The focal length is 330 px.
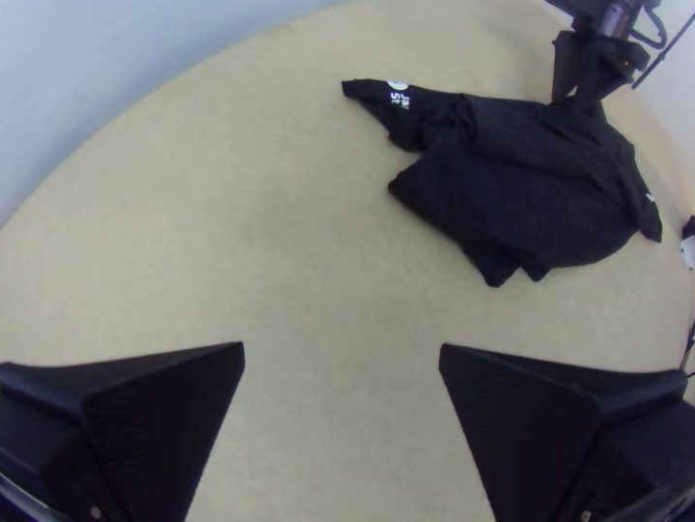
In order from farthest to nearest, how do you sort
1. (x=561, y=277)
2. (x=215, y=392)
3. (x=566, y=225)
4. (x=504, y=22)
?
1. (x=504, y=22)
2. (x=561, y=277)
3. (x=566, y=225)
4. (x=215, y=392)

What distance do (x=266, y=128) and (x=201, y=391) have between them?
308 millimetres

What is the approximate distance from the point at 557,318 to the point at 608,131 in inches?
9.61

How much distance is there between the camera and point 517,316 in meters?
0.286

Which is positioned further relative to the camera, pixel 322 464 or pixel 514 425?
pixel 322 464

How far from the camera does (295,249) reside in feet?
0.947

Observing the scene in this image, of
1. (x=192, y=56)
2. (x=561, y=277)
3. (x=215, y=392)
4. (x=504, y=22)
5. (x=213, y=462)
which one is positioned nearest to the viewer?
(x=215, y=392)

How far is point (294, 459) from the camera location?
9.27 inches

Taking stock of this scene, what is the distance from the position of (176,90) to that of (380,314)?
0.361 metres

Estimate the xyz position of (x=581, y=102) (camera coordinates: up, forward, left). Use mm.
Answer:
(178, 274, -263)

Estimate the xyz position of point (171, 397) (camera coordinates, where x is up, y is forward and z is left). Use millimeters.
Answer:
(-31, 64, 40)

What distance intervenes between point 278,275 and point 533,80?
46.2cm

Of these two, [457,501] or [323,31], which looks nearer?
[457,501]

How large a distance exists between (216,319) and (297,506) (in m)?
0.176

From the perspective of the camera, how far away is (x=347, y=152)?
1.059ft

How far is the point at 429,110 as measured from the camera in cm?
31.9

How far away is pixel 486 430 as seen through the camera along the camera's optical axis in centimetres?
7.3

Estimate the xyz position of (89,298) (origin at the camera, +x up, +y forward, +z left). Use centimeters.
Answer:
(-3.6, 25.8, 25.7)

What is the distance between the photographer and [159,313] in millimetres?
261

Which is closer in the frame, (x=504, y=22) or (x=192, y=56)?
(x=192, y=56)

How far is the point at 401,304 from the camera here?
0.281 meters

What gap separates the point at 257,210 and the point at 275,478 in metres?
0.237

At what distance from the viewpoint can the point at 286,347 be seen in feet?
0.864
